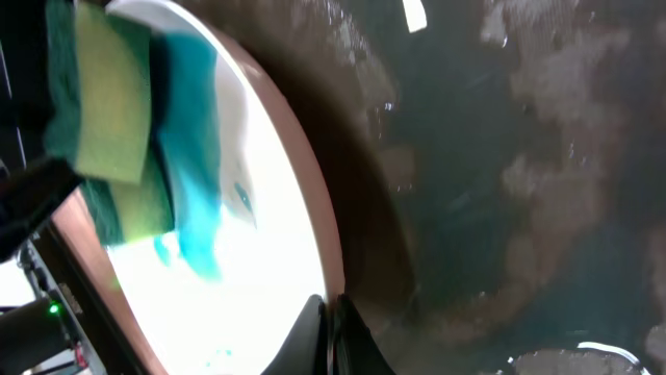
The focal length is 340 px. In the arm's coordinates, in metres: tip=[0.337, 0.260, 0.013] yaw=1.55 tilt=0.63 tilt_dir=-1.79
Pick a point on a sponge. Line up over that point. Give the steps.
Sponge: at (104, 115)
Where the gripper would land: (370, 273)
Offset right in the picture ≈ -0.103 m
Offset up in the picture ≈ 0.049 m
Picture right, in the arm's axes = (cos(yaw), sin(yaw)) = (cos(1.55), sin(1.55)) = (0.021, 1.000)
Picture up, in the arm's axes = (-sin(yaw), cos(yaw)) = (-1.000, 0.021)
Move = offset right * picture right + offset up * picture up = -0.103 * (0.021, 1.000) + 0.049 * (-1.000, 0.021) = (-0.051, -0.102) m
New position = tip + move = (0.337, 0.260) + (-0.051, -0.102) = (0.286, 0.158) m
Length of the move = sqrt((-0.051)^2 + (-0.102)^2) = 0.114 m
Lined up already (within 0.02 m)? 0.114 >= 0.02, so no
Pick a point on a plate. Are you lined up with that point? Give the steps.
Plate: at (260, 272)
Where the gripper would land: (370, 273)
Offset right in the picture ≈ -0.050 m
Offset up in the picture ≈ -0.015 m
Picture right, in the arm's axes = (cos(yaw), sin(yaw)) = (cos(1.55), sin(1.55)) = (0.021, 1.000)
Picture up, in the arm's axes = (-sin(yaw), cos(yaw)) = (-1.000, 0.021)
Move = offset right * picture right + offset up * picture up = -0.050 * (0.021, 1.000) + (-0.015) * (-1.000, 0.021) = (0.014, -0.050) m
New position = tip + move = (0.337, 0.260) + (0.014, -0.050) = (0.351, 0.210) m
Length of the move = sqrt(0.014^2 + (-0.050)^2) = 0.052 m
Lined up (within 0.02 m)? 0.052 >= 0.02, so no
